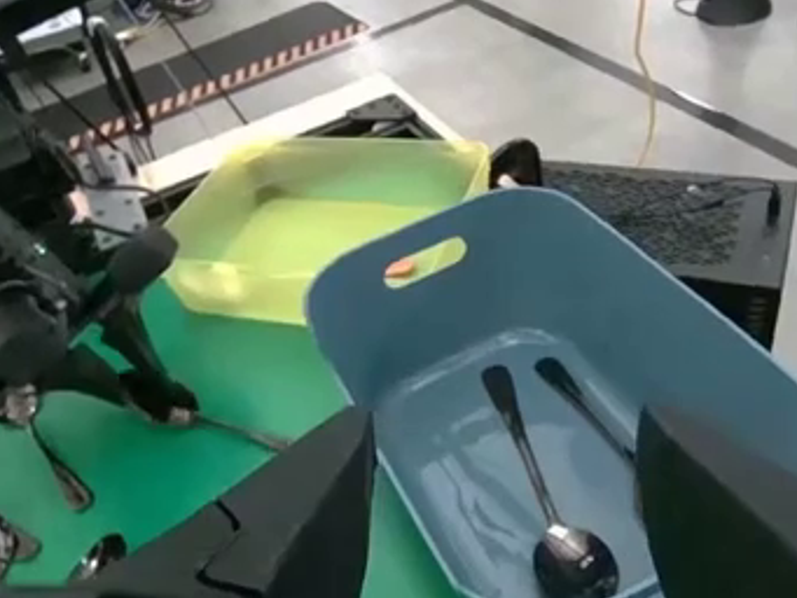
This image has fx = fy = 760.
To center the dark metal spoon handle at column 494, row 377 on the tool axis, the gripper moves 1.4 inches right and 7.0 inches down.
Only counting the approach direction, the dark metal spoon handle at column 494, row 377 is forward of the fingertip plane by 15.6 inches.
